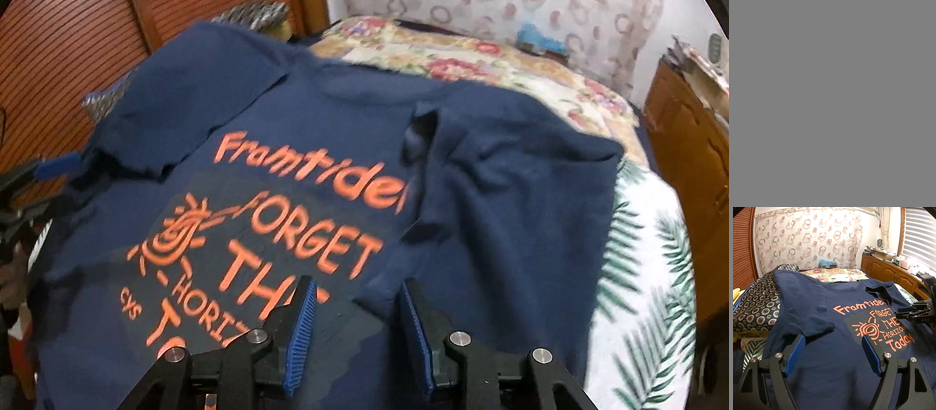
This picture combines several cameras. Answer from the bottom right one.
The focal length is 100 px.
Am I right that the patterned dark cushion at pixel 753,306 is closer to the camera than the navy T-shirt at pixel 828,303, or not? Yes
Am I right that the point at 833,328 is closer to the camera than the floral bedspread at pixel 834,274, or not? Yes
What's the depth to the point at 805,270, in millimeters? 1281 mm
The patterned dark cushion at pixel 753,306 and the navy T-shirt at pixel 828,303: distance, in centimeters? 19.4 cm
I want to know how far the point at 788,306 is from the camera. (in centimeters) 16.1 cm
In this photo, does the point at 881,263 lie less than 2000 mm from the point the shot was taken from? Yes
